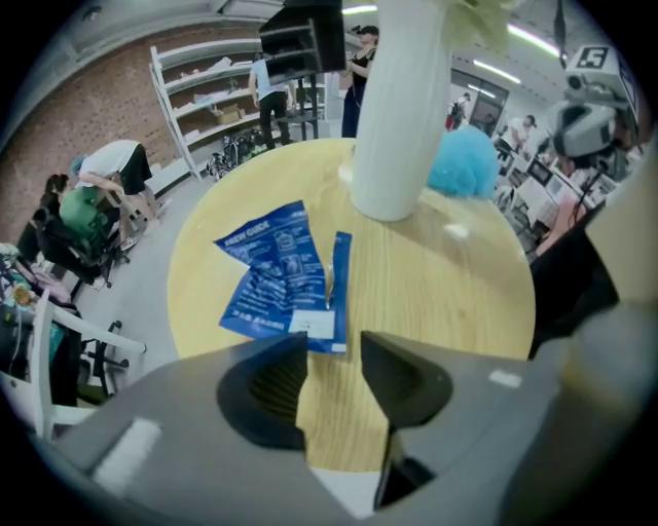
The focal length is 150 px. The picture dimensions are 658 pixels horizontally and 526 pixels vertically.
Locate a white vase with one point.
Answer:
(401,114)

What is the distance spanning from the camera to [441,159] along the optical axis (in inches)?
7.70

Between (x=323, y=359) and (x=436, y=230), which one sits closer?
(x=323, y=359)

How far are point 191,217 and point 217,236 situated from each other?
3.61 inches

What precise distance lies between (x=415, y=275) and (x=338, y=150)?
12.84 inches

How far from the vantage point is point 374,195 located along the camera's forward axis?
0.166 meters

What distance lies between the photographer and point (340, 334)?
112 mm

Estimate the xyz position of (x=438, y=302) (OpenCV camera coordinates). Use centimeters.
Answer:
(10.6, 4.7, 13.1)

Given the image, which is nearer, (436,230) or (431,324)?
(431,324)

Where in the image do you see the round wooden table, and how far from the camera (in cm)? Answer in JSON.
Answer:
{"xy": [452, 299], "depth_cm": 13.2}

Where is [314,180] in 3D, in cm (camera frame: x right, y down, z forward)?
(-2.7, -12.5, 24.2)

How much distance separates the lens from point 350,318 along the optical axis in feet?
0.409

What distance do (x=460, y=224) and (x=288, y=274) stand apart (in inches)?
9.81

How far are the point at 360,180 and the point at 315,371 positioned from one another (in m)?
0.192

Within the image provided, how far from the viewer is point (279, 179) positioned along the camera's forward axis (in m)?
0.247

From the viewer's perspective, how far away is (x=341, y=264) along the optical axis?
0.501ft

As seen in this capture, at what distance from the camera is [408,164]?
0.125 m

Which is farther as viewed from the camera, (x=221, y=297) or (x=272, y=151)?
(x=272, y=151)

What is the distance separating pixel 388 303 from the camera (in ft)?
0.433

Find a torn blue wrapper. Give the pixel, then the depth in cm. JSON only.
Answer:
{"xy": [276, 276], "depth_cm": 13.3}
